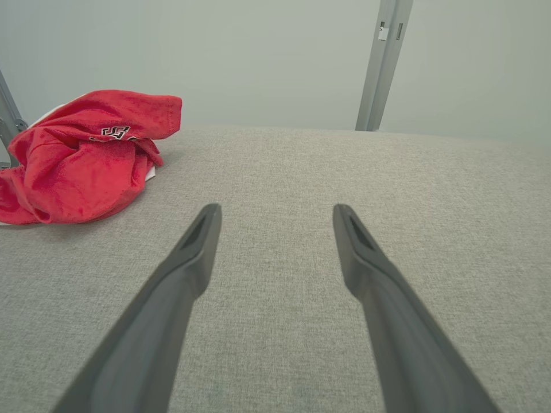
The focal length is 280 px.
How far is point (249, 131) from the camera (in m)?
0.428
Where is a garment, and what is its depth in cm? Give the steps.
Location: (86, 152)
Endpoints: (48, 114), (114, 213)
Apparent span = sqrt((114 - 48)**2 + (213 - 114)**2) = 119 px
True span ~ 10.9 cm
Depth = focal length * true span / apparent span = 280 * 10.9 / 119 = 25.6 cm
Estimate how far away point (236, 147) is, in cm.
37.1
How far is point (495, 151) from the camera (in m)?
0.395
